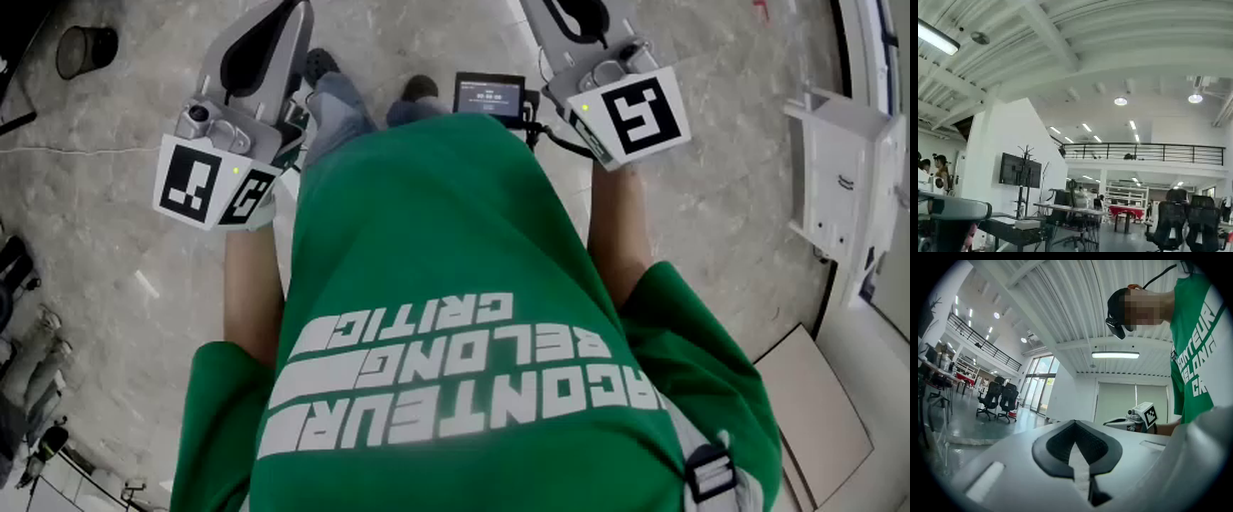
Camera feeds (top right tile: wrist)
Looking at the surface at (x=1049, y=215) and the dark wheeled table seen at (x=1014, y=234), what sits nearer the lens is the dark wheeled table seen at (x=1014, y=234).
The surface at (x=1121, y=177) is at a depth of 7.13 metres.
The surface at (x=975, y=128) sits 3.22 metres from the camera.
